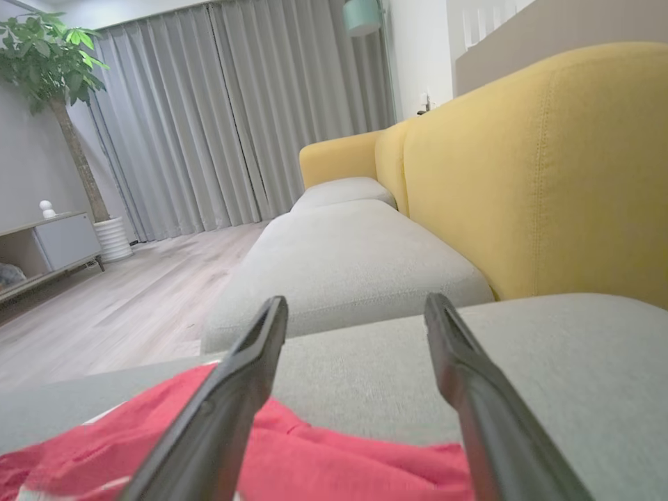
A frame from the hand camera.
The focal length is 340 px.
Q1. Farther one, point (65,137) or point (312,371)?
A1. Point (65,137)

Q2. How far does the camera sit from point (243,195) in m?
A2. Approx. 3.74 m

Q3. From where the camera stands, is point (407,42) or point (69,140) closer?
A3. Point (407,42)

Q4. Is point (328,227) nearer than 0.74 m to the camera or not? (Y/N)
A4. N

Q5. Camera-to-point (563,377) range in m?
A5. Approx. 0.27 m

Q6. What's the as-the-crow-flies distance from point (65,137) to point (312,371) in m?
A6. Approx. 3.74 m

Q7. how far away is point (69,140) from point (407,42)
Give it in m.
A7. Approx. 2.83 m

